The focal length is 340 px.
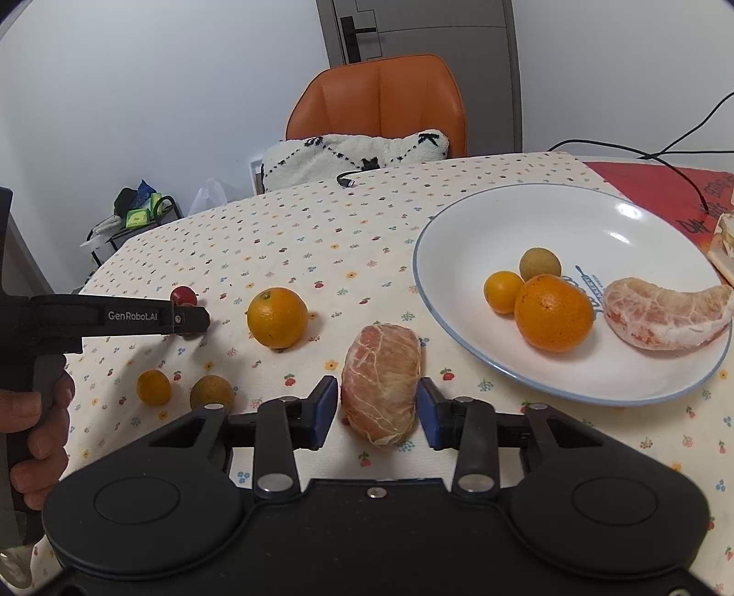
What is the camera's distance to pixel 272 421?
0.265 ft

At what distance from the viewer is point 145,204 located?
154.3 centimetres

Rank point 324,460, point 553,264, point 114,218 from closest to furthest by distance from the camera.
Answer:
point 324,460 < point 553,264 < point 114,218

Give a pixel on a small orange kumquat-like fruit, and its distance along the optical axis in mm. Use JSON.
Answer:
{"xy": [153, 388], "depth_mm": 184}

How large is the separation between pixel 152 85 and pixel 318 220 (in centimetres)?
173.5

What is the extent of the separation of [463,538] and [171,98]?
195.9 centimetres

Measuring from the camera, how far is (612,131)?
2.684ft

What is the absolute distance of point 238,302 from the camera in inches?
10.45

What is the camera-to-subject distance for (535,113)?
1307 millimetres

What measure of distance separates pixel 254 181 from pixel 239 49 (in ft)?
2.303

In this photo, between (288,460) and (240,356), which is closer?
(288,460)

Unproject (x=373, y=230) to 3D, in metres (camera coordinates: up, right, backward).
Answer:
(0.066, -0.003, -0.315)

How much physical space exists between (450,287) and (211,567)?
190 mm

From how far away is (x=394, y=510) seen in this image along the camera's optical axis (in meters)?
0.050

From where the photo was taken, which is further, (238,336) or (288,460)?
(238,336)

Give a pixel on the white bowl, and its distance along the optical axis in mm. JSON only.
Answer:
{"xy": [459, 219], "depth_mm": 240}

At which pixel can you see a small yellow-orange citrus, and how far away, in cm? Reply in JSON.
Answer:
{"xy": [503, 285], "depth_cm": 18.7}

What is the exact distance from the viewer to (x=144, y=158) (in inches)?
57.49

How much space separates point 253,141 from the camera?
151.1cm

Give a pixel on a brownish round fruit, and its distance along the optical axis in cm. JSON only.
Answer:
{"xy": [539, 263], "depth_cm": 19.7}

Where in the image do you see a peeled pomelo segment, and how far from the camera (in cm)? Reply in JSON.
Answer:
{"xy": [380, 382], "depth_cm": 13.3}

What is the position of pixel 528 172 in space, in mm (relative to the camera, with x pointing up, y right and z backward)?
(159, 186, -370)
